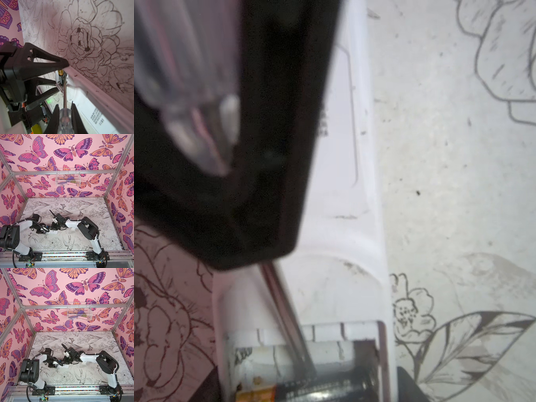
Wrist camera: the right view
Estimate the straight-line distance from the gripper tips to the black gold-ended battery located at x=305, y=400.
~1.5 cm
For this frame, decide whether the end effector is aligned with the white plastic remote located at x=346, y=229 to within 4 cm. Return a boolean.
false
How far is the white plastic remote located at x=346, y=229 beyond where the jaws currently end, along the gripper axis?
~1.1 cm
